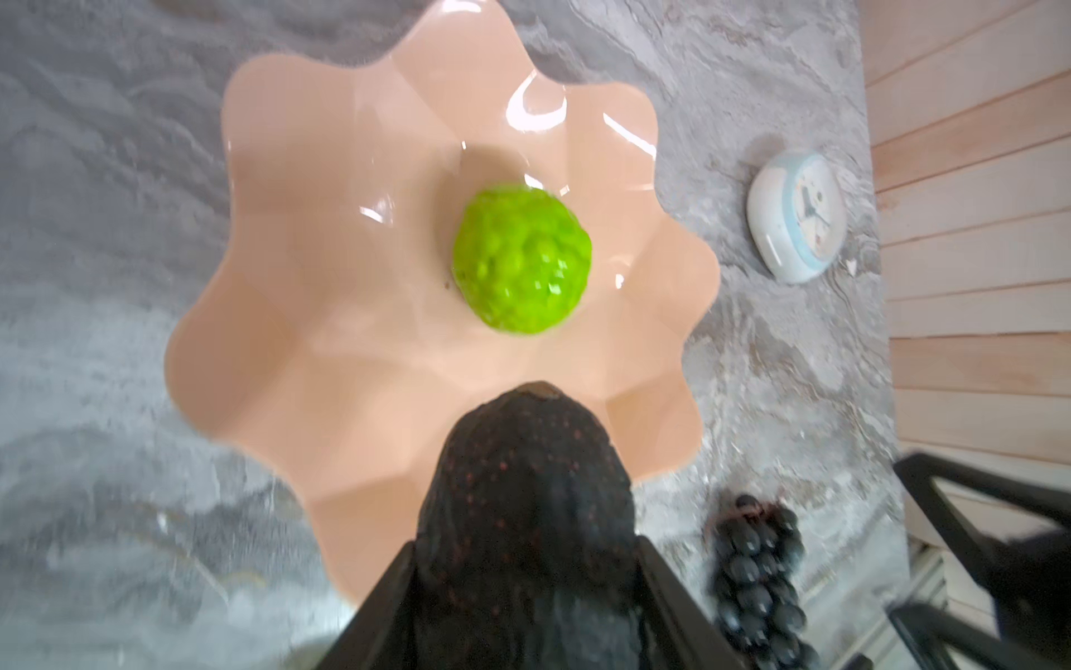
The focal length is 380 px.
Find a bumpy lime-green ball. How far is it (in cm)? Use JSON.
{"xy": [521, 261], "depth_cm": 15.9}
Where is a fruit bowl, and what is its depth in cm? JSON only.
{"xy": [325, 290], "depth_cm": 16.9}
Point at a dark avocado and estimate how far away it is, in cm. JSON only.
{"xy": [521, 493], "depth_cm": 7.5}
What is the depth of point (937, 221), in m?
0.445
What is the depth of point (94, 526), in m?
0.156
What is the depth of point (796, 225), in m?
0.309
